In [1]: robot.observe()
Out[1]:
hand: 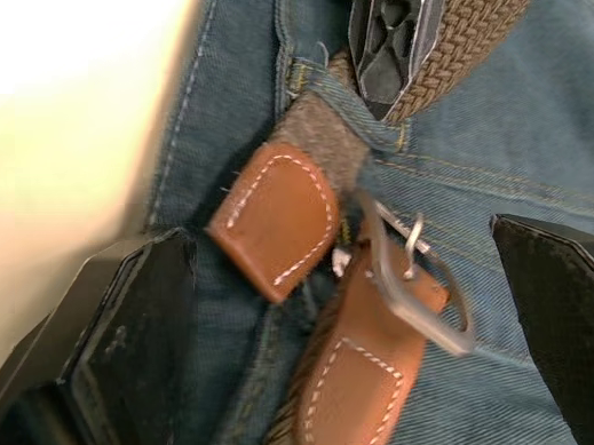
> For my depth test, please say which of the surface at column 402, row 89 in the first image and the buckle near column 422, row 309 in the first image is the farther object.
surface at column 402, row 89 in the first image
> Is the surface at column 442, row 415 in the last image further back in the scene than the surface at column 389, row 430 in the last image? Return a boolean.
True
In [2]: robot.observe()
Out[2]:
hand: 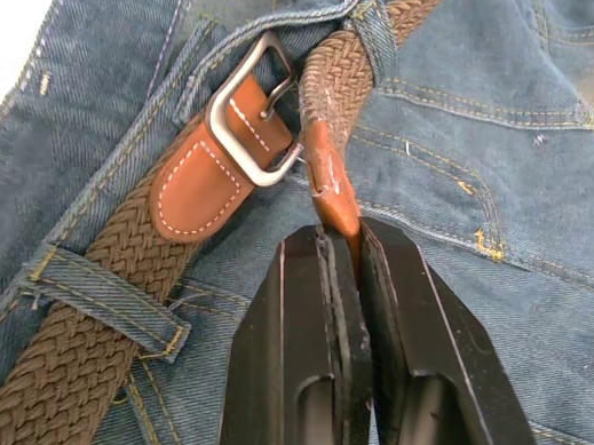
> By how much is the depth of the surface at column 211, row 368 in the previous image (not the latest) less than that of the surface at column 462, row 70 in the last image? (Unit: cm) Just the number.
13.6
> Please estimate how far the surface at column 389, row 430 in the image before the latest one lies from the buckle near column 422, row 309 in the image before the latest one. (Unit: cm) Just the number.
2.8
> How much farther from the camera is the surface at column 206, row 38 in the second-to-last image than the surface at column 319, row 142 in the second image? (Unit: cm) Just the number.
2.7
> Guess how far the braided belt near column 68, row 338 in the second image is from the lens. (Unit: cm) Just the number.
11.6
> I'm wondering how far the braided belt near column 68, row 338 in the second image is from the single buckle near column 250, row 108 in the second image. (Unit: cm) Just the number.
8.1
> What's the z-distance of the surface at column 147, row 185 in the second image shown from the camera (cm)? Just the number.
13.1
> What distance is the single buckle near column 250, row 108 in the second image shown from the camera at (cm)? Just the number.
13.7
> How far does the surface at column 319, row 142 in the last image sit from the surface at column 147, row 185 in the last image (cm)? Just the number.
6.3
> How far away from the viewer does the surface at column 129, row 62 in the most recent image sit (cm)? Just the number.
15.4
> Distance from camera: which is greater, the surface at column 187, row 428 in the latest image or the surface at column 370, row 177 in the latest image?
surface at column 370, row 177 in the latest image
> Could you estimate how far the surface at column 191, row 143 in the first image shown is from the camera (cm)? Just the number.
10.8
